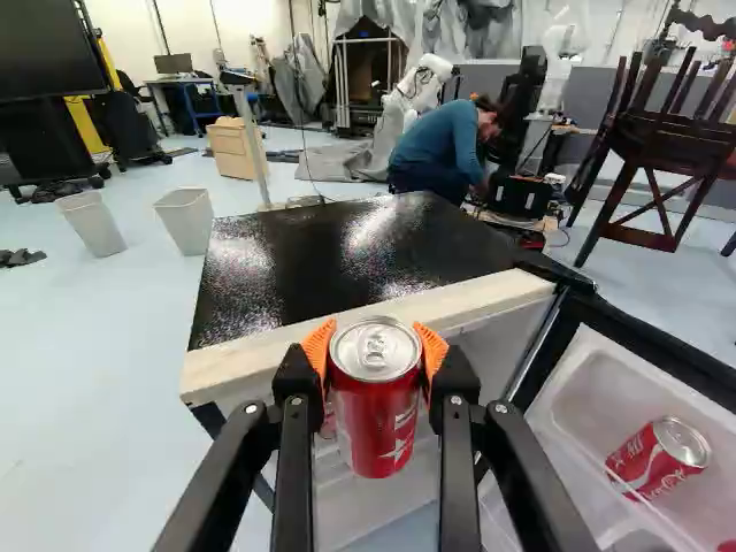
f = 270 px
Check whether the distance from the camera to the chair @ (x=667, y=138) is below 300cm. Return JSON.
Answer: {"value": true}
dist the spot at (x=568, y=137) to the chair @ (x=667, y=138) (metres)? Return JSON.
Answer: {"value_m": 1.485}
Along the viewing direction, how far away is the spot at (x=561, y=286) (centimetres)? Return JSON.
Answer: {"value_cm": 35.5}
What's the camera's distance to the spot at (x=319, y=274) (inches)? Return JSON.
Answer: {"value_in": 15.8}
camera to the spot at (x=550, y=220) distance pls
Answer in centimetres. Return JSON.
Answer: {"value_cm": 156.0}
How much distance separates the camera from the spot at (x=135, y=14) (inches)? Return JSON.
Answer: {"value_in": 169.1}
